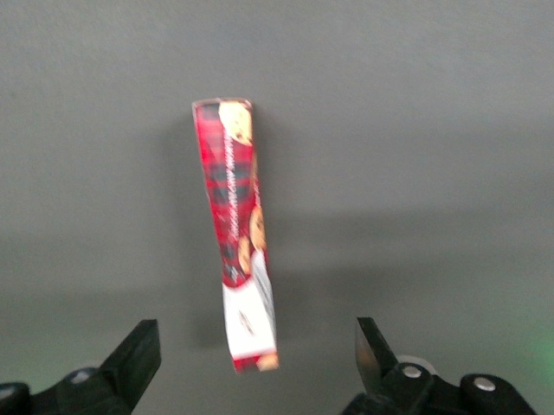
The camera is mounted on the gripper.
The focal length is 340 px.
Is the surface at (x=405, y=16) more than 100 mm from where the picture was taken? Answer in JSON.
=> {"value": true}
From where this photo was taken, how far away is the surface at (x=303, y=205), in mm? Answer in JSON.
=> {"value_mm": 337}
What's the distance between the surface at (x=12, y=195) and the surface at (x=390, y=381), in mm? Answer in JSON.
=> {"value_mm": 357}
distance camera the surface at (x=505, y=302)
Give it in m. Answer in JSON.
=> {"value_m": 0.401}
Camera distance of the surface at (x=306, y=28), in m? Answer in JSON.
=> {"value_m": 0.292}
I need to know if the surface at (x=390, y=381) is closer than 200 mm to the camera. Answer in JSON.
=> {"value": true}
